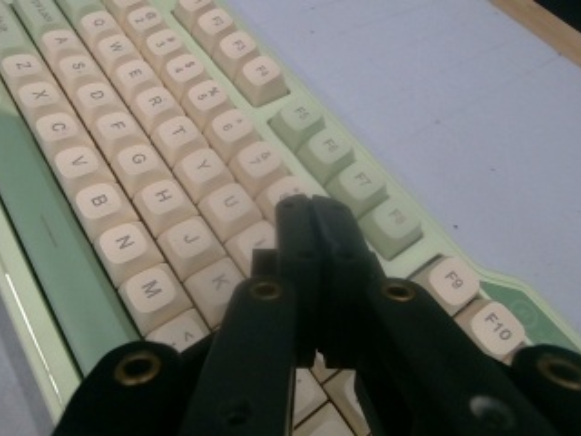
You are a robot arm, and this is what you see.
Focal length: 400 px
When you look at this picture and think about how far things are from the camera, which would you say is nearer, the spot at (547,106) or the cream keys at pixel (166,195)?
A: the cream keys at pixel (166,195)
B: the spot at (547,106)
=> A
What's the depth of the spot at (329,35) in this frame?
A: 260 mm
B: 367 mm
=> A
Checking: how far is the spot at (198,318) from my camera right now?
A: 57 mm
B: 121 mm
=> B
